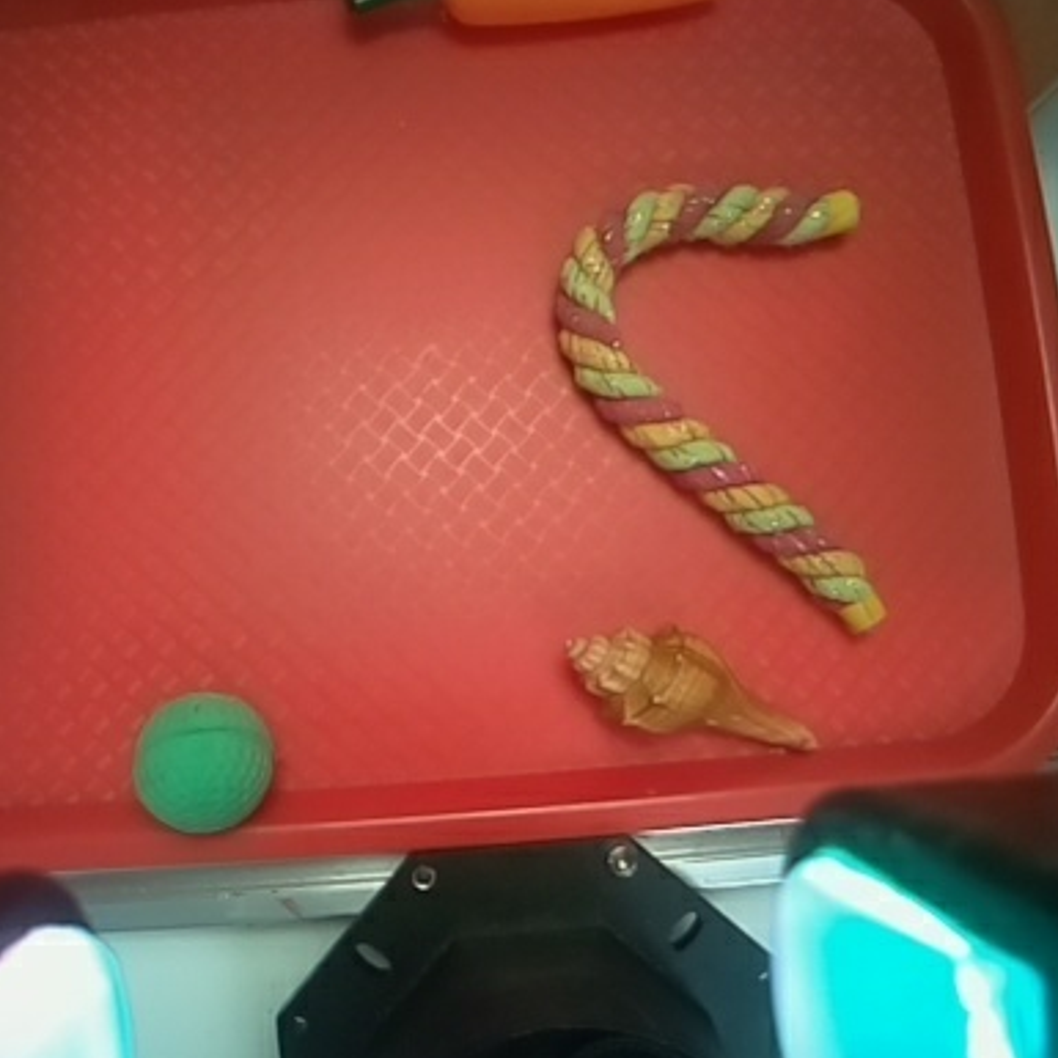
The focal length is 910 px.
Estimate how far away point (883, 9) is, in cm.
28.4
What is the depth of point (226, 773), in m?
0.241
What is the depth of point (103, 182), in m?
0.279
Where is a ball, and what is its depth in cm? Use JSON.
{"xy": [204, 762], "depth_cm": 23.9}
